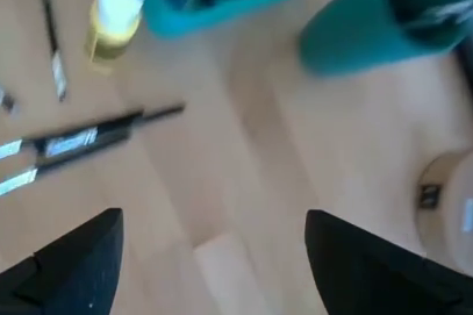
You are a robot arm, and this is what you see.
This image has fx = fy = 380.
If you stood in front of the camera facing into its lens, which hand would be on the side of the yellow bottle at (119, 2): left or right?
right
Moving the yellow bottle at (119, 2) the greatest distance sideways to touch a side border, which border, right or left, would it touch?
right
